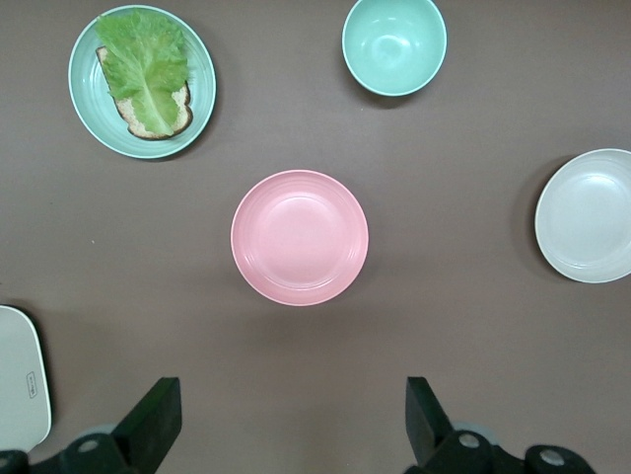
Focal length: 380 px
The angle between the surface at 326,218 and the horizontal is 2°.
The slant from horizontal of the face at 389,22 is 21°.
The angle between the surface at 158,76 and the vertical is 70°.
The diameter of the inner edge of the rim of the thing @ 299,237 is 18.5 cm.
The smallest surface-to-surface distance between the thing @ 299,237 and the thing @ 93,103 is 10.8 cm.
